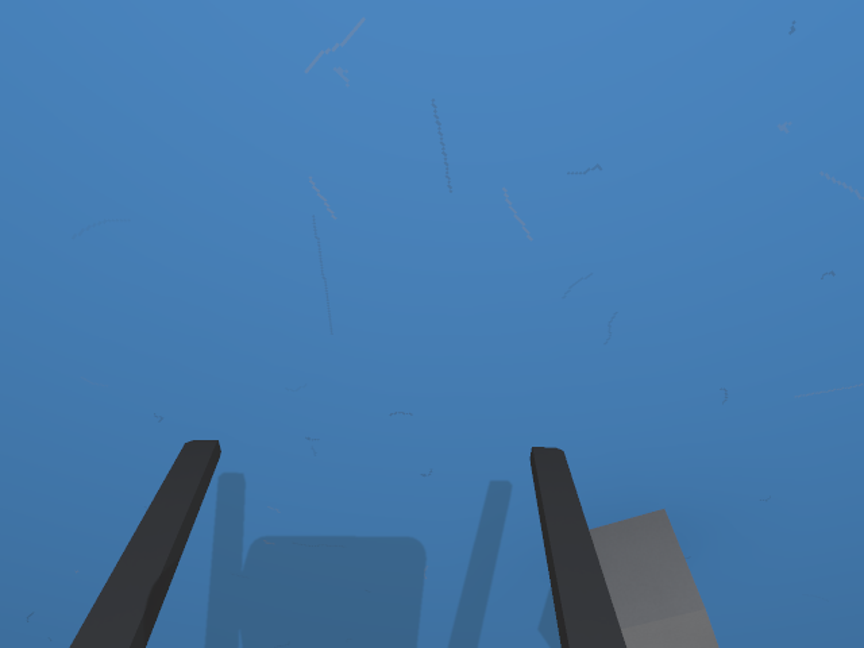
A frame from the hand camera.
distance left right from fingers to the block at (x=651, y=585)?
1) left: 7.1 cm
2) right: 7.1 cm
2

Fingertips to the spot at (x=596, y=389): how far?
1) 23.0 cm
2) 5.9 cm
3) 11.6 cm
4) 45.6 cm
2

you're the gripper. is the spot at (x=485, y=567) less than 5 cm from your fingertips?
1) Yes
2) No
2

